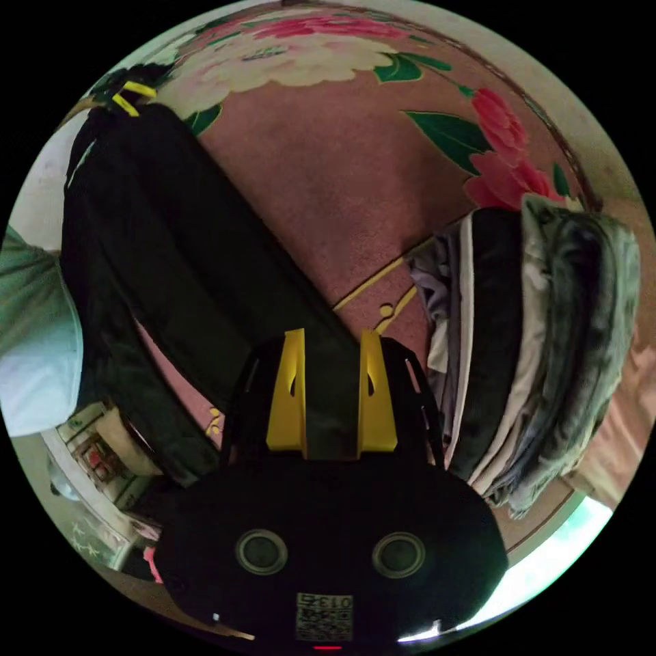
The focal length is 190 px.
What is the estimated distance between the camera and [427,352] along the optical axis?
0.23 metres

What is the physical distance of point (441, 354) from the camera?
0.21 metres

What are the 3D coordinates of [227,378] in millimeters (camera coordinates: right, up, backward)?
(-137, -60, -232)

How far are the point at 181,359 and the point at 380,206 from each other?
0.33 m

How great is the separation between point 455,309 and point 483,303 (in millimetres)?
49

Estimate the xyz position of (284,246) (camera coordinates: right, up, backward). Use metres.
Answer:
(-0.052, 0.100, -0.205)

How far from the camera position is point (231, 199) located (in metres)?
0.18

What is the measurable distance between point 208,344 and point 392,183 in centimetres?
30.8

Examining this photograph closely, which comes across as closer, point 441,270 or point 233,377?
point 441,270

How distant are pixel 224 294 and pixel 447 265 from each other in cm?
24.9

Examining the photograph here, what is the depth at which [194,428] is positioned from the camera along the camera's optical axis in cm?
26.6

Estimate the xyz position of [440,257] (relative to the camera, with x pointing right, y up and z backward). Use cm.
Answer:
(11.6, 8.0, -17.3)

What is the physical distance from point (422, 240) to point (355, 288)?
10.4 cm

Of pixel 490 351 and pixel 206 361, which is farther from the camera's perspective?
pixel 206 361

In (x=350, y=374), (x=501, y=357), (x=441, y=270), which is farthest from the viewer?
(x=350, y=374)

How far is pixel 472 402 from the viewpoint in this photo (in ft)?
0.52

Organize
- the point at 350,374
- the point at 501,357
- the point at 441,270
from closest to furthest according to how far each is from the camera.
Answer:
the point at 501,357 < the point at 441,270 < the point at 350,374

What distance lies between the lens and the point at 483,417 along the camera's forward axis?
148 millimetres

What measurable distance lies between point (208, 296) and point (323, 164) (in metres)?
0.21

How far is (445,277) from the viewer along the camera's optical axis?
7.13 inches

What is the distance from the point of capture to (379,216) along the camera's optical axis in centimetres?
19.7

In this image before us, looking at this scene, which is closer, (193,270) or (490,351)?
(490,351)

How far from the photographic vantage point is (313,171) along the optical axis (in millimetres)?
182
